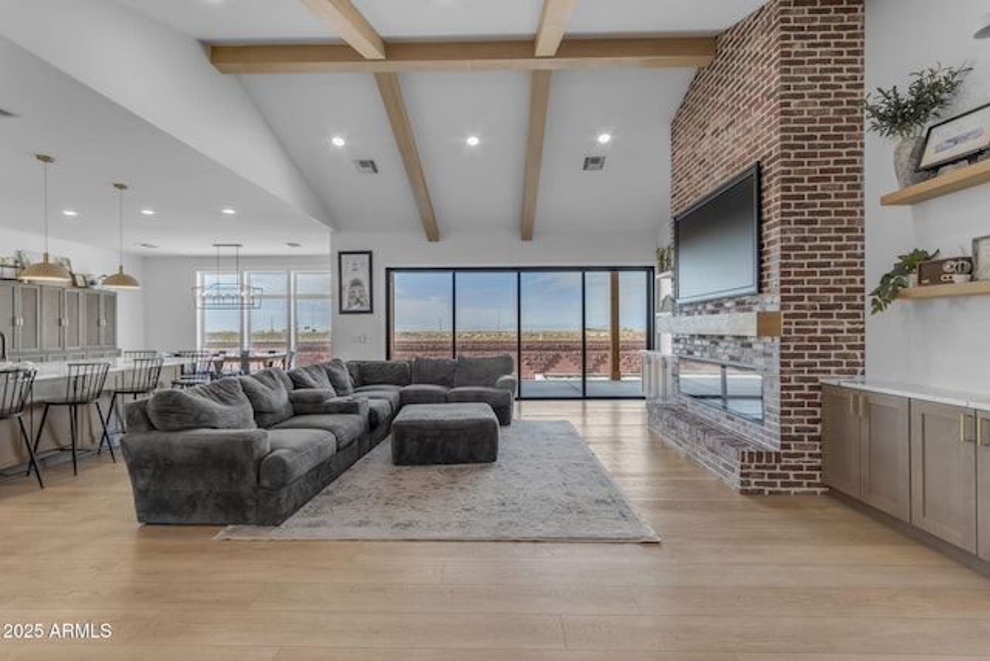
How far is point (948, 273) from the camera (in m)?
3.01
